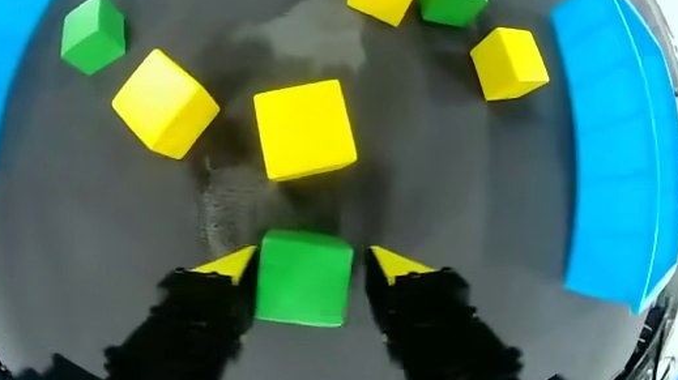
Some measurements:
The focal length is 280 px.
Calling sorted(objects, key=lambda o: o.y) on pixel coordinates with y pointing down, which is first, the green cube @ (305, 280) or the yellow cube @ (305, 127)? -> The yellow cube
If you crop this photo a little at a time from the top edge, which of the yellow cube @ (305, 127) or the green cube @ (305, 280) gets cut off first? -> The yellow cube
